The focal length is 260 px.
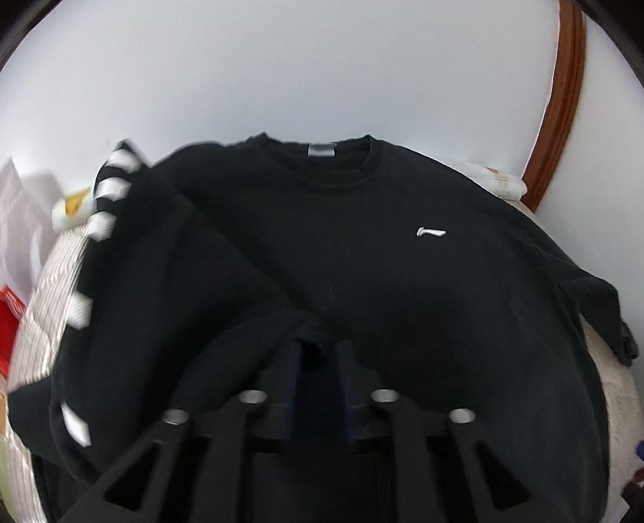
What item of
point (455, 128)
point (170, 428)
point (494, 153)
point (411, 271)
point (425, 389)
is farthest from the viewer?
point (494, 153)

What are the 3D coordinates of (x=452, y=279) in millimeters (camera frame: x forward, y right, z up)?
(221, 124, -15)

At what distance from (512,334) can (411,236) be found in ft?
0.475

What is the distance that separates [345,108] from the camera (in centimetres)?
30.8

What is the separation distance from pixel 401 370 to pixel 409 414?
0.109 meters

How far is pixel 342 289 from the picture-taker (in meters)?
0.204

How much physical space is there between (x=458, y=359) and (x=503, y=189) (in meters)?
0.395

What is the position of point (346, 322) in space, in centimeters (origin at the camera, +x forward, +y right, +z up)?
(18.8, 1.8, -4.5)

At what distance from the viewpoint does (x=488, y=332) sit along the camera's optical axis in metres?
0.184

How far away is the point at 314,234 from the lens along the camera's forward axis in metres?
0.241

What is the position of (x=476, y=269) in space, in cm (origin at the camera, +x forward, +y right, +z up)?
(23.6, 16.3, -0.6)

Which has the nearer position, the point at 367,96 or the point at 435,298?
the point at 435,298

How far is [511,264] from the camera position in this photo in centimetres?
24.7

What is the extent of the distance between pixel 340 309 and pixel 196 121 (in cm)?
29.3

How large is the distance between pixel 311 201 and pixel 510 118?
0.451m

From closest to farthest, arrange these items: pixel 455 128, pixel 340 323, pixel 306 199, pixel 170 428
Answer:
pixel 170 428
pixel 340 323
pixel 306 199
pixel 455 128

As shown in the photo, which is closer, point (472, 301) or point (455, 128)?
point (472, 301)

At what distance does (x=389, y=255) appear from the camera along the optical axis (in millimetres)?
232

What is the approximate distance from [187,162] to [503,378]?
382mm

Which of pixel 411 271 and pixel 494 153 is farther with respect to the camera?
pixel 494 153

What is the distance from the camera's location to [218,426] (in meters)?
0.057

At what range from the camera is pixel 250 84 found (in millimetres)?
258

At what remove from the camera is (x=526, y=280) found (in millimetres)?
230
